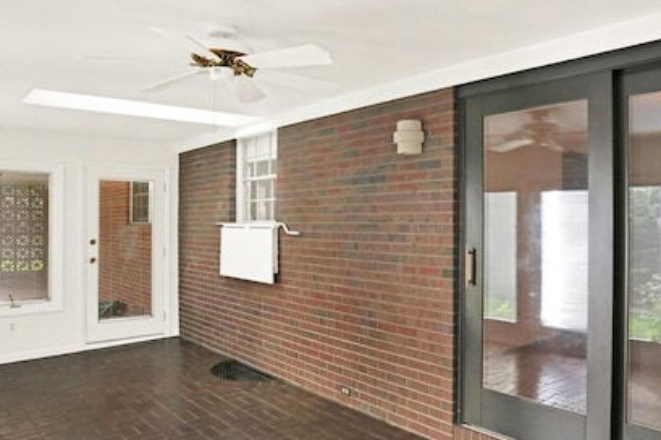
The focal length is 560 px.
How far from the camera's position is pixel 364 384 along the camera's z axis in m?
4.14

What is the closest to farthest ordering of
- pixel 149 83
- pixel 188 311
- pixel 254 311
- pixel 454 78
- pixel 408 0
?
1. pixel 408 0
2. pixel 454 78
3. pixel 149 83
4. pixel 254 311
5. pixel 188 311

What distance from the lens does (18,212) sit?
631 centimetres

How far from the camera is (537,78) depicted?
3.16 meters

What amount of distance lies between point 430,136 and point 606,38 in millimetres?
1254

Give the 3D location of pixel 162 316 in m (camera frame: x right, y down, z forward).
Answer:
(-2.04, 1.20, 7.10)

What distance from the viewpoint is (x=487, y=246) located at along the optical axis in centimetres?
343

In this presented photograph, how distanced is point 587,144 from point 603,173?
0.65ft

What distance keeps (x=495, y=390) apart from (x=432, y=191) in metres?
1.34

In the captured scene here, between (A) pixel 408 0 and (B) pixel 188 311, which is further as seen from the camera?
(B) pixel 188 311

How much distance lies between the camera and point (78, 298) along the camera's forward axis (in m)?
6.53

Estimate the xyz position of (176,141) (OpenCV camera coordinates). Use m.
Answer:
(-1.76, -0.90, 6.93)

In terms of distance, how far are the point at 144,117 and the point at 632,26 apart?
4204mm

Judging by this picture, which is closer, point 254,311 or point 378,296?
point 378,296

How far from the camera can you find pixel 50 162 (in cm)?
643

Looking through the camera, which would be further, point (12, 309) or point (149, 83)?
point (12, 309)

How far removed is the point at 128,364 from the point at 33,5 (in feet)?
12.8

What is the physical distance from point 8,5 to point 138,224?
14.1 ft

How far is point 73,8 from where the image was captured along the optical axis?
2896 mm

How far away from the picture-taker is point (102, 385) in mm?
5114

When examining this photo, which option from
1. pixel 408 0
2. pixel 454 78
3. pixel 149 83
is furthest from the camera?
pixel 149 83

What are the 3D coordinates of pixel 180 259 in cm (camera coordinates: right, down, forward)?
(-182, 50, 714)

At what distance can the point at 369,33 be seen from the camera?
306 centimetres
